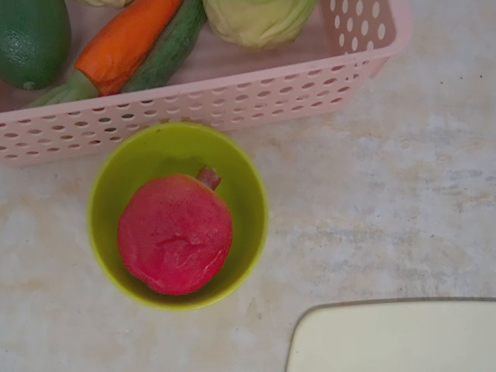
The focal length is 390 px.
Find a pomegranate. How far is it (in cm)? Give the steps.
Location: (174, 234)
Endpoints: (162, 177), (189, 293)
Apparent size = √((189 - 162)² + (293 - 177)²) = 119 px
Physical size ≈ 6.5 cm
Depth = focal length · physical size / apparent size = 390 · 6.5 / 119 = 21.3 cm
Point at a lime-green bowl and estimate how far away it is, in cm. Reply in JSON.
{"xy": [109, 202], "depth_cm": 25.1}
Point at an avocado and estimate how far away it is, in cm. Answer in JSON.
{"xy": [20, 23], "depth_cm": 25.6}
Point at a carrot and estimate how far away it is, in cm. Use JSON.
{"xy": [141, 23], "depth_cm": 28.7}
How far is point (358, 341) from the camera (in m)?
0.27
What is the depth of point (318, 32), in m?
0.31
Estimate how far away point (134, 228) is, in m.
0.22
